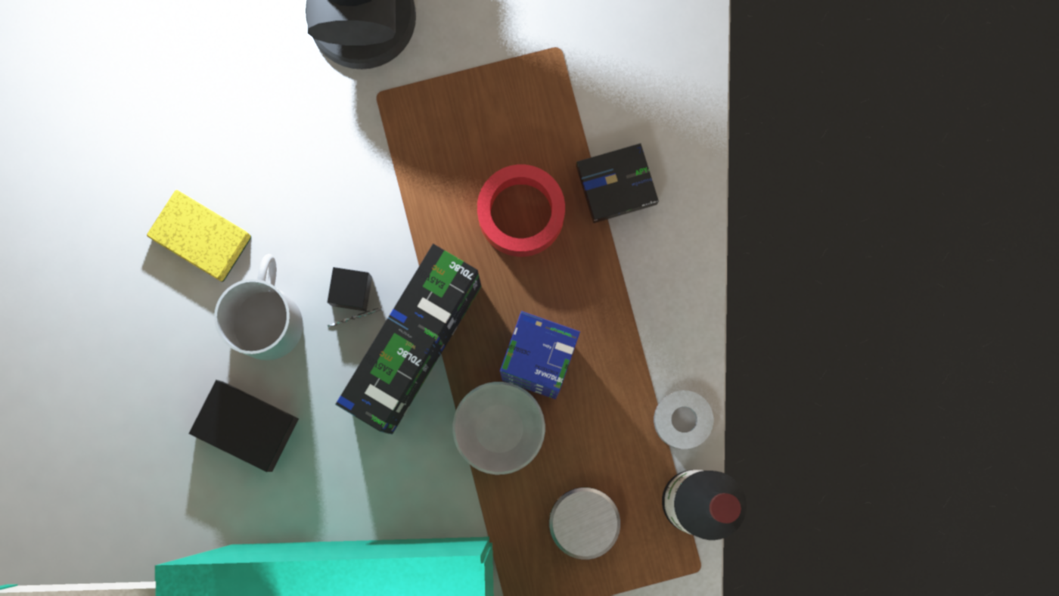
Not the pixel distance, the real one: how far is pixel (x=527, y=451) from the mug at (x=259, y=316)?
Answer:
1.2 ft
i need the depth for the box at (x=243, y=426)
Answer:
5.8 ft
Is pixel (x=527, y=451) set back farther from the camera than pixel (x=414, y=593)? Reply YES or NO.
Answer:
YES
